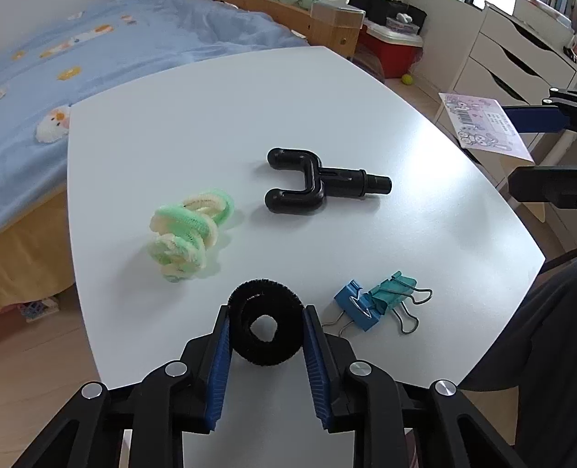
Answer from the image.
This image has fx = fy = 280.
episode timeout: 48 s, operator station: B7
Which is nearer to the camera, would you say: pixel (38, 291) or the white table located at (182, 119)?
white table located at (182, 119)
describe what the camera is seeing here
A black gripper is reaching over a white table for a fuzzy black ring, with a pale green twisted band, a black forked part and some binder clips nearby, and a bed with a light blue cover in the background.
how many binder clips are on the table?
There are two binder clips on the table.
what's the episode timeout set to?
48 s
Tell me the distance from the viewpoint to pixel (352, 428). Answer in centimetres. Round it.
6
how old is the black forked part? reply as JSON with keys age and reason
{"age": null, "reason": "can't tell the part's age from a photo"}
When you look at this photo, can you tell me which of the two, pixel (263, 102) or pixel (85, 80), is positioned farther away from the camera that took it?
pixel (85, 80)
